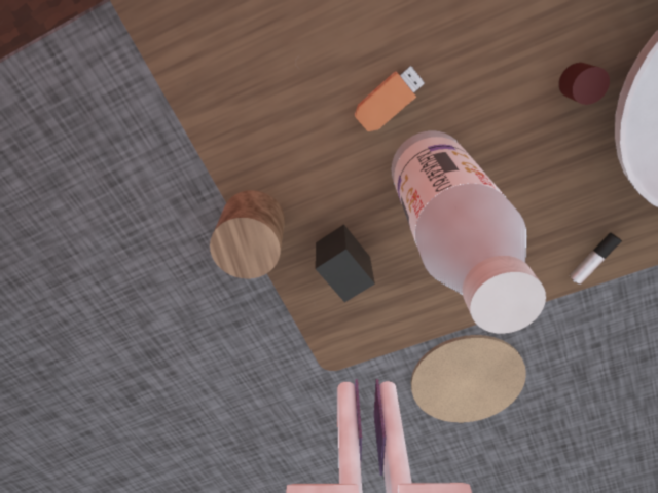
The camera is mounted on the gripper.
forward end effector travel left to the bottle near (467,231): 9.7 centimeters
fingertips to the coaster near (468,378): 33.1 centimeters
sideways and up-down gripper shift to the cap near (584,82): 14.6 centimeters to the right; 4.3 centimeters up
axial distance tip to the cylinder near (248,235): 18.2 centimeters
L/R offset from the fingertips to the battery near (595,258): 19.3 centimeters to the right
